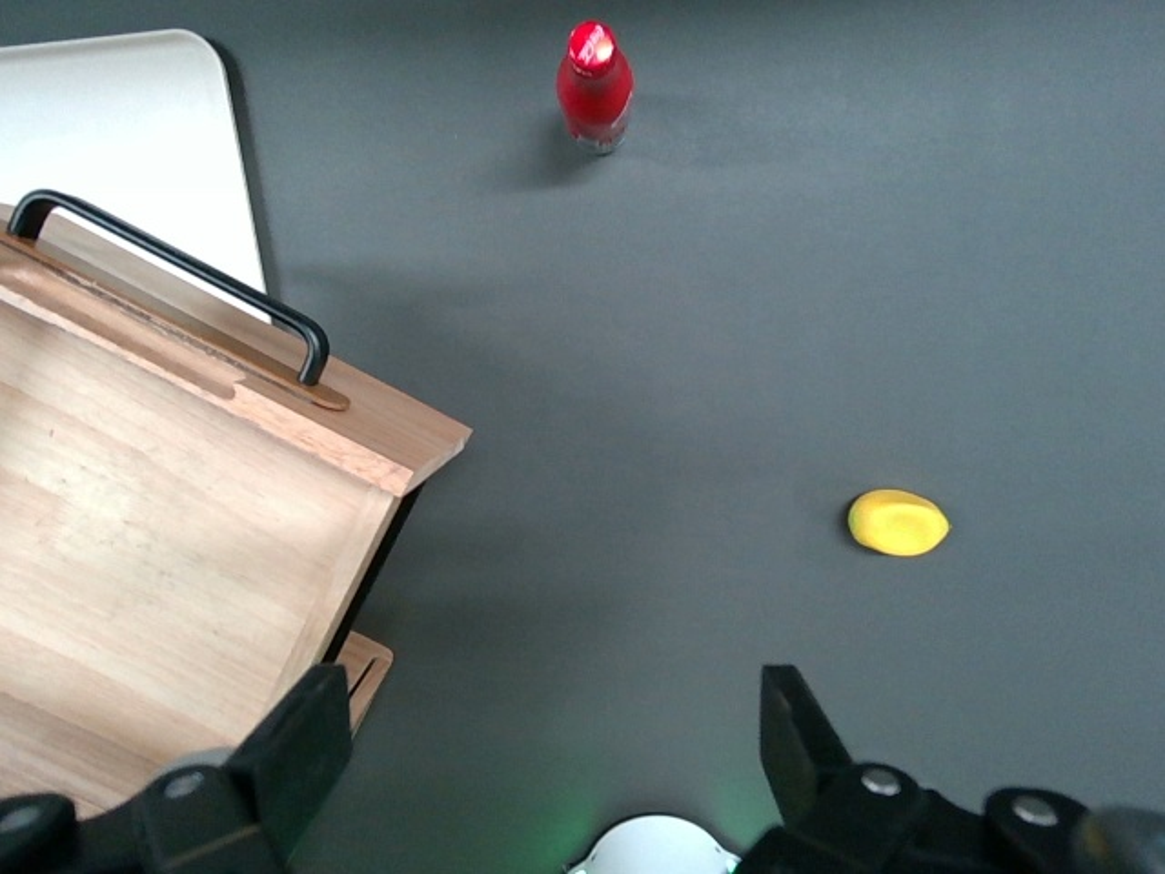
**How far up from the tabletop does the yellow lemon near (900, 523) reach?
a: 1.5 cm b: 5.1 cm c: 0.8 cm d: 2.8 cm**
b: 5.1 cm

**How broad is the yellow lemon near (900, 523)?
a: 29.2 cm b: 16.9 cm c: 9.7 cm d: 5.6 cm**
d: 5.6 cm

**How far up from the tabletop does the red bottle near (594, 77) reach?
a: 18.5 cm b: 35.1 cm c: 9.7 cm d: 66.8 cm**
a: 18.5 cm

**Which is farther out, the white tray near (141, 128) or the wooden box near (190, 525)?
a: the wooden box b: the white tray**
b: the white tray

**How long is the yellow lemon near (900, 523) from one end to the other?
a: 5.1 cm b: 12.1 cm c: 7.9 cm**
c: 7.9 cm

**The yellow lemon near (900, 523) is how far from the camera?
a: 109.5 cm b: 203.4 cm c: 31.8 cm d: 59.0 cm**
d: 59.0 cm

